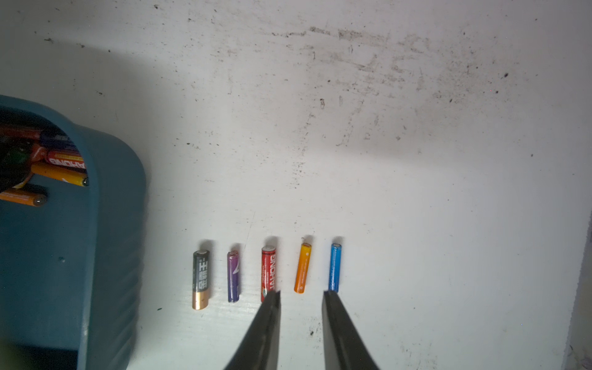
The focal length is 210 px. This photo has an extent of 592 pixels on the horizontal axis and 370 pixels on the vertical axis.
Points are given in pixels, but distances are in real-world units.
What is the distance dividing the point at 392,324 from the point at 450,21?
11.37 inches

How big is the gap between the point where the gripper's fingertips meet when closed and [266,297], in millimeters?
16

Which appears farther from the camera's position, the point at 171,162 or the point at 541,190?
the point at 541,190

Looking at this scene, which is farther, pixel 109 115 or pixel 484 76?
pixel 484 76

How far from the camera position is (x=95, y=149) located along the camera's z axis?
0.133 meters

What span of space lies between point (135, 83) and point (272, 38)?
0.129 m

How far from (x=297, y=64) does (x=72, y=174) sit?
8.48 inches

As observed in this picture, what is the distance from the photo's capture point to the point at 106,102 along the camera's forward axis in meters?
0.186

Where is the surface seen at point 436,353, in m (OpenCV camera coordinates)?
(0.149, 0.168, 0.221)

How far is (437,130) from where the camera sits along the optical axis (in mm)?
207

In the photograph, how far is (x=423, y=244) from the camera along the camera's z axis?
8.35 inches

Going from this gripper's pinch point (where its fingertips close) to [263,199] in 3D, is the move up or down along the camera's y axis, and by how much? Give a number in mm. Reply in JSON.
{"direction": "up", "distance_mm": 37}

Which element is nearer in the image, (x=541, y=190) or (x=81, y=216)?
(x=81, y=216)

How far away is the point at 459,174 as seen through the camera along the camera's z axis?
0.211 metres

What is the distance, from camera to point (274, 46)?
19.3cm

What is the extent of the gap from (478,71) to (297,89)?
0.599 ft

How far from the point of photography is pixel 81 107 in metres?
0.185

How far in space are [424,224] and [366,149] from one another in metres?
0.094

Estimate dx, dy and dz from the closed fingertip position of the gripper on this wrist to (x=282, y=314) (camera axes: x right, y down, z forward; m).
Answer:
(-0.015, 0.071, 0.112)

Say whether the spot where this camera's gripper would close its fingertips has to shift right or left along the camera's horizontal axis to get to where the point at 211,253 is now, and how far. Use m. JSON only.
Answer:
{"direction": "left", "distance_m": 0.082}

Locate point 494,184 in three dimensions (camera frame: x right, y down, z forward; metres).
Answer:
(0.204, 0.000, 0.214)

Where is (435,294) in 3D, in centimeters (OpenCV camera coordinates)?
(14.5, 10.8, 21.6)

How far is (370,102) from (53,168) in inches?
11.26

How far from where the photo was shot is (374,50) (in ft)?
0.651

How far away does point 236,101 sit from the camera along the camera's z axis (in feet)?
0.634
